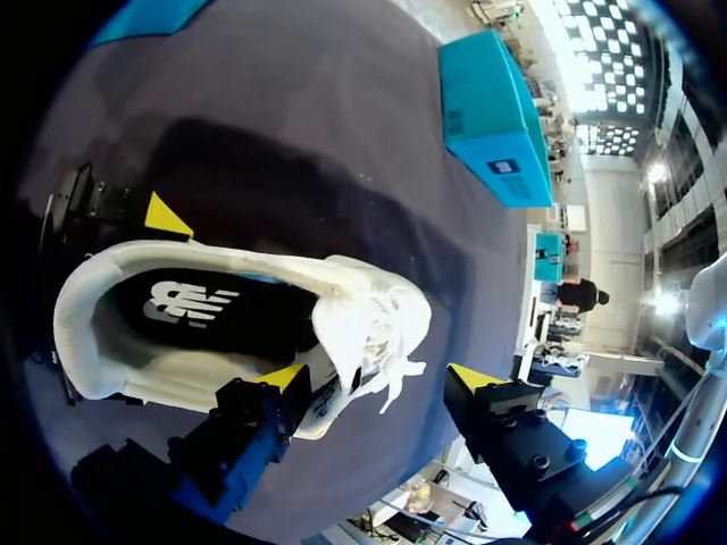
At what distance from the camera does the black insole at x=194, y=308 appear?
0.11 m

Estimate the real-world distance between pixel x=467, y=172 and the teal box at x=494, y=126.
0.13 m

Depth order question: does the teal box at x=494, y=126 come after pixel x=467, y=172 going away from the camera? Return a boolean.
false

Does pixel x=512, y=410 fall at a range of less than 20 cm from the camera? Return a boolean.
true

